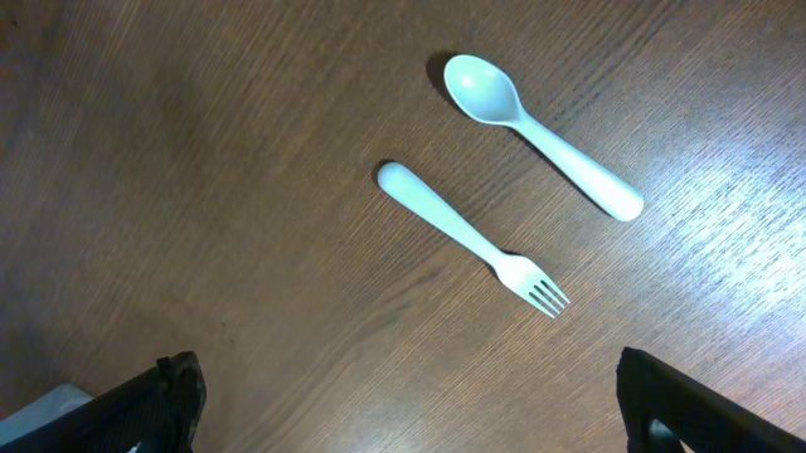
How far away along the pointing direction is the white fork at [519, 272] from the gripper fingertips? 18cm
How far are the tips of the gripper jaws from the white spoon at [480, 86]? 21cm
Is my end effector aligned on the white fork inside 5cm? Write 1 for yes and 0 for no. 0
